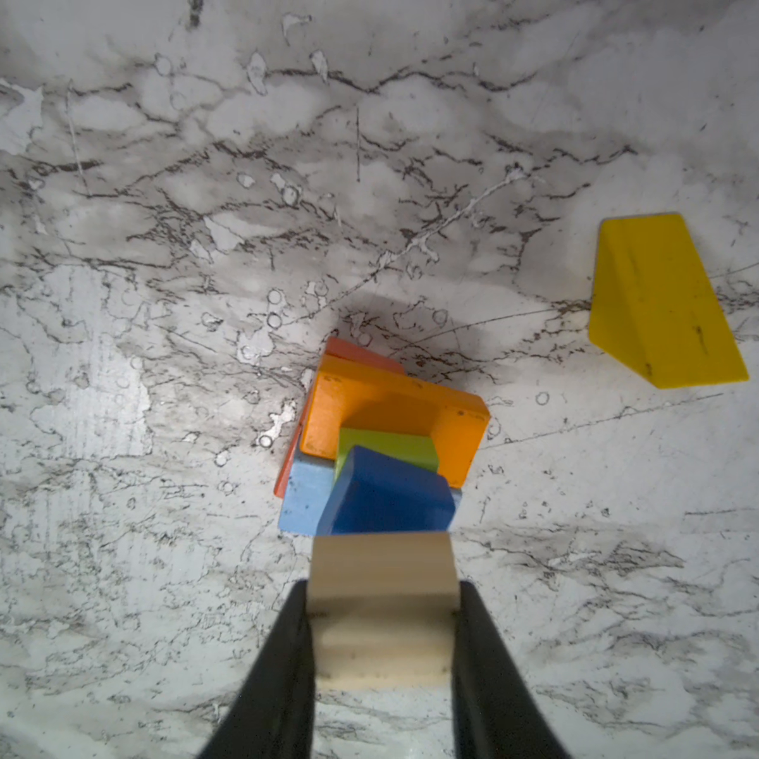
Prompt: Would nudging the orange brick at pixel (388, 410) rightward in the camera's view give it more room from the yellow wedge?
Response: no

Prompt: Does moving the yellow wedge to the image centre require increasing its x-coordinate?
Response: no

Prompt: A time-of-flight sensor at the camera times light round trips. Which gives the shorter round trip: the tan wood block at pixel (381, 611) or the yellow wedge?
Response: the tan wood block

